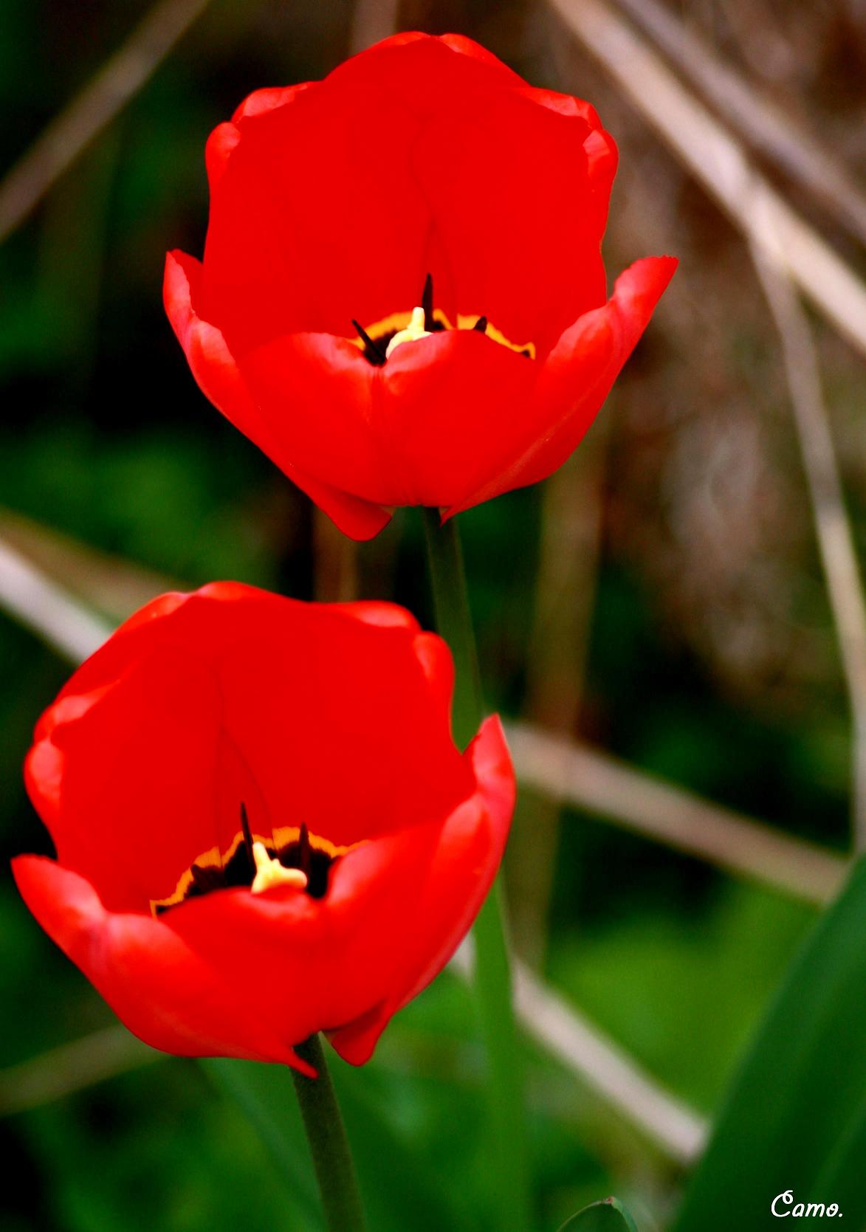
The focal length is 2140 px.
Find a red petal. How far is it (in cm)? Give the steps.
Location: (447, 889)
Edge pixels: (361, 1064), (499, 723)
Apparent span = sqrt((499 - 361)**2 + (1064 - 723)**2) = 368 px
Real span ~ 4.5 cm
Depth = focal length * real span / apparent span = 2140 * 4.5 / 368 = 26.2 cm
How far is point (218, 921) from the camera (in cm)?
25.6
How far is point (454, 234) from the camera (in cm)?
33.4
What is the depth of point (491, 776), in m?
0.263
